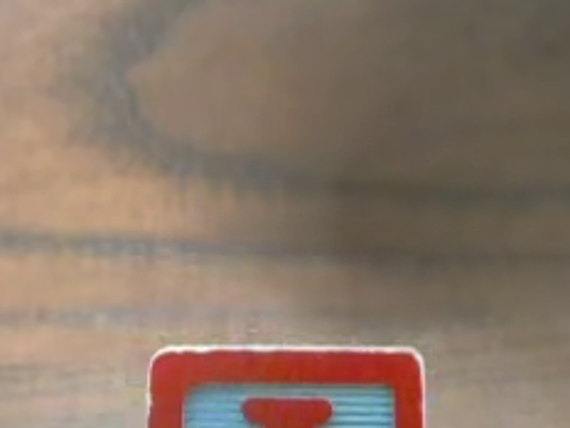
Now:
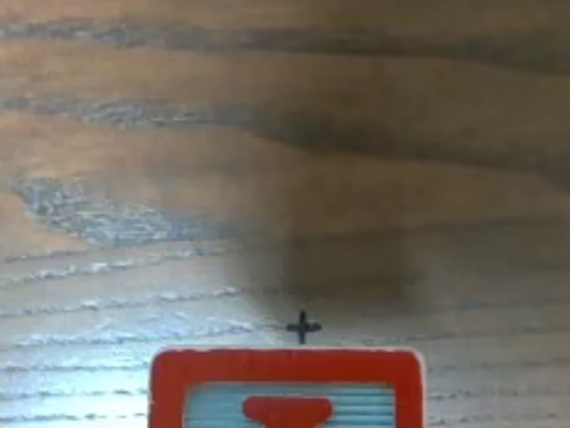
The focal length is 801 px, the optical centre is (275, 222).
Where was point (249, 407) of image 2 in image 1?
moved
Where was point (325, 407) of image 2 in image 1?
moved
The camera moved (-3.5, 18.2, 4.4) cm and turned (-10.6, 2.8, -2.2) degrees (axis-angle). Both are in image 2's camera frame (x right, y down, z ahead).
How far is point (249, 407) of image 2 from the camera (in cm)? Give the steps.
Match in image 1: it moved, so can't triangulate
Estimated depth: about 8.3 cm
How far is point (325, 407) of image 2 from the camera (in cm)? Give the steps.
Match in image 1: it moved, so can't triangulate
Estimated depth: about 8.2 cm
